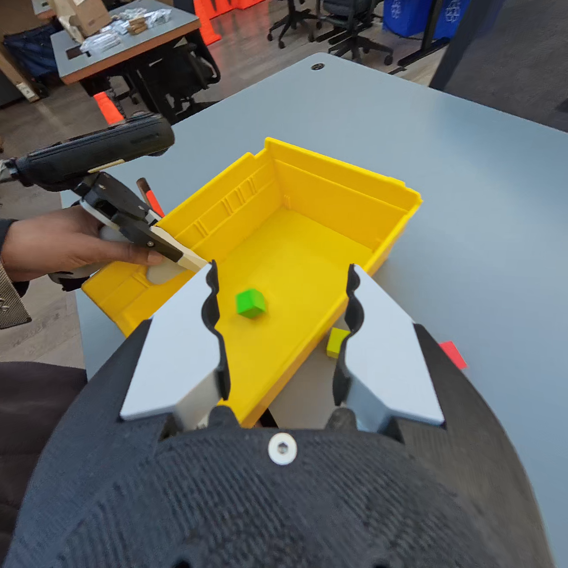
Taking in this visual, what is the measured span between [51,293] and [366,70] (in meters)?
2.008

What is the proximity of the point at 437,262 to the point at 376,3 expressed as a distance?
8.577 feet

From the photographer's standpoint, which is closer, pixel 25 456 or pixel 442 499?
pixel 442 499

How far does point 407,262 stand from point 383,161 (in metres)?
0.205

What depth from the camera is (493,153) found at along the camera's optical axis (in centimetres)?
36.5

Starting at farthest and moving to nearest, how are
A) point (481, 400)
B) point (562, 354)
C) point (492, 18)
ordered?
point (492, 18) > point (562, 354) > point (481, 400)

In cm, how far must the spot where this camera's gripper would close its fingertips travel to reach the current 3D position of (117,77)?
454.3

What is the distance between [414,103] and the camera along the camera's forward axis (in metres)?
0.464

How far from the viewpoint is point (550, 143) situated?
1.165 ft

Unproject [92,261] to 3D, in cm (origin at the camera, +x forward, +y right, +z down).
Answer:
(22.8, -18.4, -2.1)

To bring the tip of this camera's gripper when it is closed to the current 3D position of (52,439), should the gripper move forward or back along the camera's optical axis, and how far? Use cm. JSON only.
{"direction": "back", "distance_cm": 9.8}

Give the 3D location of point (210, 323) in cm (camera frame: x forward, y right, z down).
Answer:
(9.8, -3.0, 1.6)

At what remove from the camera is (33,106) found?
3.485 metres

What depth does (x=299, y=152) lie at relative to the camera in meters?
0.287

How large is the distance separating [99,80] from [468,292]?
1946 millimetres

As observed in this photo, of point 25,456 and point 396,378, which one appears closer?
point 396,378

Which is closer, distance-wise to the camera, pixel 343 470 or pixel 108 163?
pixel 343 470

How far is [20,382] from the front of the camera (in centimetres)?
25.1

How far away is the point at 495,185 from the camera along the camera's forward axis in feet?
1.101

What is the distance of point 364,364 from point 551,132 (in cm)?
54.9

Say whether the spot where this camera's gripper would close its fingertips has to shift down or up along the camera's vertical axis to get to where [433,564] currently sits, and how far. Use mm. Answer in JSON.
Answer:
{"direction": "down", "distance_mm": 58}

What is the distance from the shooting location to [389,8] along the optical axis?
2.470 meters

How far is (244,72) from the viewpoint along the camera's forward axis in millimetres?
2712

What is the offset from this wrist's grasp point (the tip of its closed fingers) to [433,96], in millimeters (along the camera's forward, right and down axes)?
(313, 291, -351)

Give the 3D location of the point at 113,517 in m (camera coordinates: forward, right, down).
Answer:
(0.041, -0.029, 0.040)

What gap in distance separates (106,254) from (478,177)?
486 millimetres

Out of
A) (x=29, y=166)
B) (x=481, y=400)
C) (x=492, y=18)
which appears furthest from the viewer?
(x=492, y=18)
